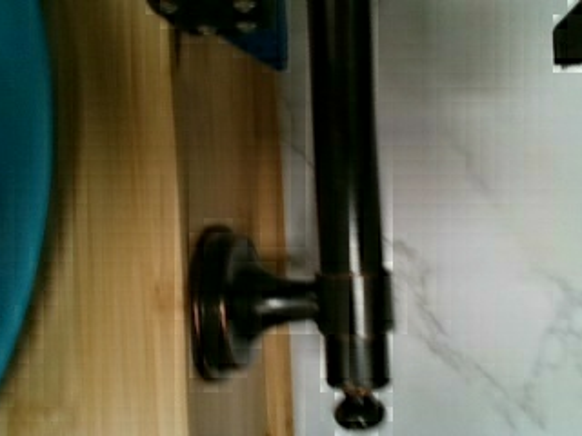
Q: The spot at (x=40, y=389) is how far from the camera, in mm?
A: Its depth is about 153 mm.
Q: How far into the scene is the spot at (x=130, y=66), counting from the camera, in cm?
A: Approximately 14.7 cm.
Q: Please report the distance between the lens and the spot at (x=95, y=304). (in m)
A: Maybe 0.149 m.
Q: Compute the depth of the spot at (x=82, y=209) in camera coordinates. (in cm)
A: It's 15.0 cm away.
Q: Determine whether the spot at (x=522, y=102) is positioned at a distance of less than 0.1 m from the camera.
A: no
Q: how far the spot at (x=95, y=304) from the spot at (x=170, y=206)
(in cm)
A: My estimate is 3.3 cm.
